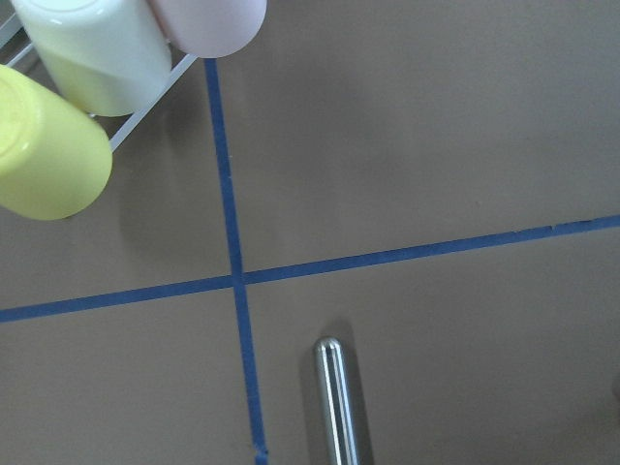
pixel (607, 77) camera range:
39.4 centimeters.
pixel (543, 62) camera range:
39.2 centimeters.
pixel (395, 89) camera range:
38.3 centimeters.
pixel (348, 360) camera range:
36.0 centimeters.
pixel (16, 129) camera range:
20.8 centimeters.
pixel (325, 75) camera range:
38.1 centimeters.
